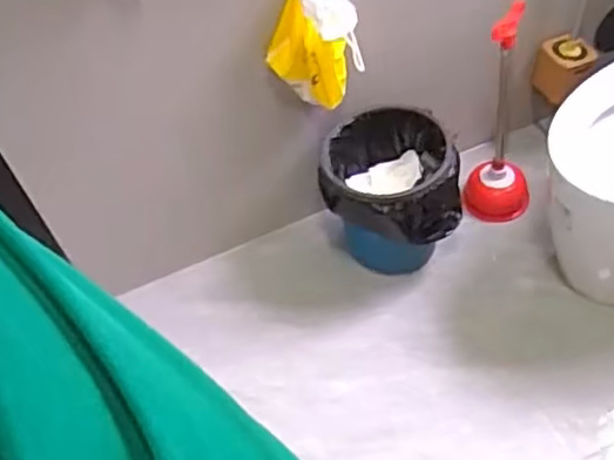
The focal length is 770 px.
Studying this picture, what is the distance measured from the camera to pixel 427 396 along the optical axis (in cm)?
146.6

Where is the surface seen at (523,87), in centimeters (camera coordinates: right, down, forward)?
(47.6, -31.4, 167.2)

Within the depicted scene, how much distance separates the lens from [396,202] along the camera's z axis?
56.02 inches

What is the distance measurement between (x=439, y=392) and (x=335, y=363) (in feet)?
0.695

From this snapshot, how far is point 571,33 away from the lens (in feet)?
5.300

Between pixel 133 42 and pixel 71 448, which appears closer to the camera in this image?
pixel 71 448

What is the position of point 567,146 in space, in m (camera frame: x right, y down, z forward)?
(0.458, -0.148, 1.324)

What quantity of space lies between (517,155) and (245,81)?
71.3 cm

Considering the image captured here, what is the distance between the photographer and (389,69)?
1.589 metres

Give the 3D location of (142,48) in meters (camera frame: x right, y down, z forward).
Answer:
(-0.277, -0.309, 1.359)

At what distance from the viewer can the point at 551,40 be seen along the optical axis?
161.3 centimetres

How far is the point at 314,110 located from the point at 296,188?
21.8 centimetres

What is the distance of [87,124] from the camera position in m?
1.459

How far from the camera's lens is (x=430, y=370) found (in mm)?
1494

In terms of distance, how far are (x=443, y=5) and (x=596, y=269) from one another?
601 mm

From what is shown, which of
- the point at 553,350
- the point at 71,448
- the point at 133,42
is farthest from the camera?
the point at 553,350

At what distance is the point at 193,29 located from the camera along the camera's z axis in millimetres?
1335

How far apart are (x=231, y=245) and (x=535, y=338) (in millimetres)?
670

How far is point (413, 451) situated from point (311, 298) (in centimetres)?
37.8

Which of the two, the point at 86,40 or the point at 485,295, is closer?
the point at 86,40

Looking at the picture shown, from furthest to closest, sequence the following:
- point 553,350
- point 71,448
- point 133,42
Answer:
point 553,350
point 133,42
point 71,448

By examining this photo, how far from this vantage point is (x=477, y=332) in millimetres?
1520
